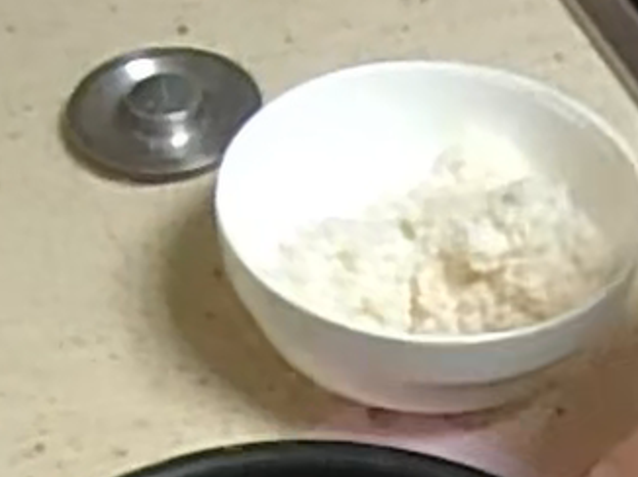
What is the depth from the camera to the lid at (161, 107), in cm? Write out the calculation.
Opposite edges: (62, 110), (258, 110)
Real span across the line of sight ≈ 8.9 cm
Span in the image = 258 - 62 = 196 px
Focal length ≈ 1450 px
Distance = focal length × real span / span in the image = 1450 × 8.9 / 196 = 65.8 cm
